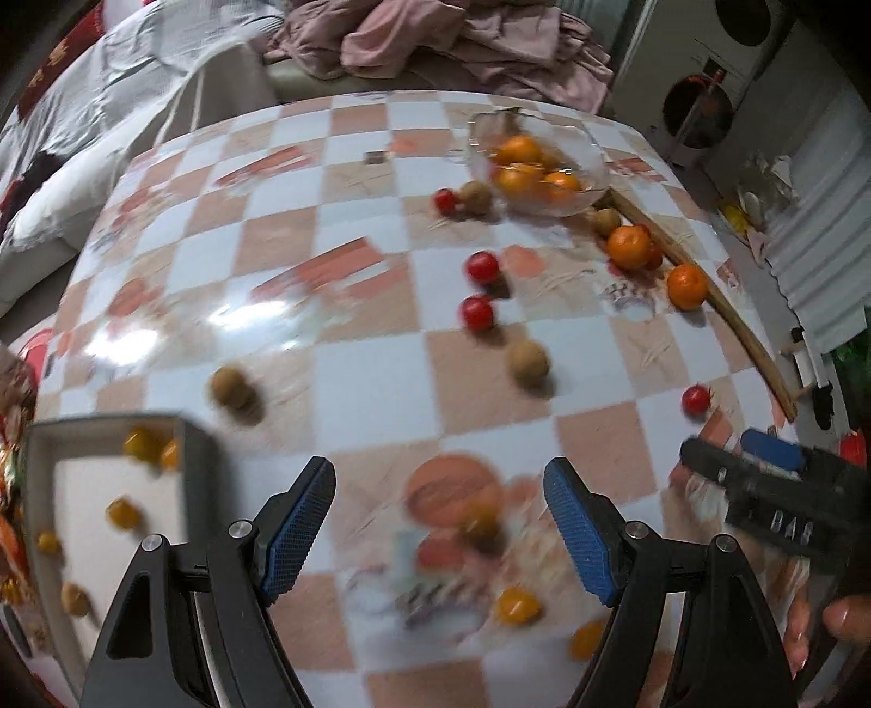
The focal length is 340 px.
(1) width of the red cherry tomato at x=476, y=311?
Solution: 0.020 m
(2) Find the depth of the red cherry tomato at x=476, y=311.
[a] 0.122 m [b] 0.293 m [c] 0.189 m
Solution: c
